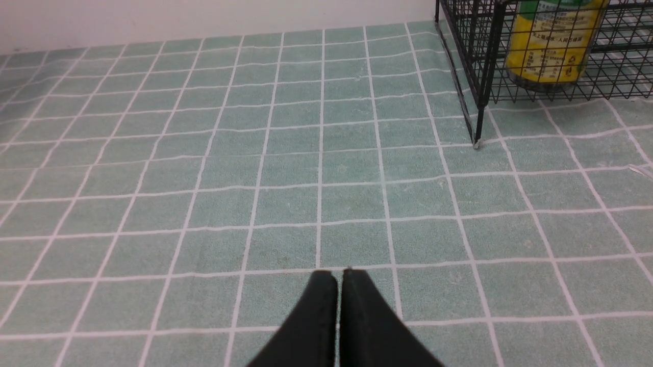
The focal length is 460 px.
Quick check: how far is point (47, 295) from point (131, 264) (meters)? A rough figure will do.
~0.05 m.
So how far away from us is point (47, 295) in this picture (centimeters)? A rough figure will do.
~28 cm.
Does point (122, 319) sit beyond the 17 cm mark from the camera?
Yes.
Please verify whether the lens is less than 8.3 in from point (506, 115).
No.
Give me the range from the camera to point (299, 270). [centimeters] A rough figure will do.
~28 cm.
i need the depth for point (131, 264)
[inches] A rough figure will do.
~12 in.
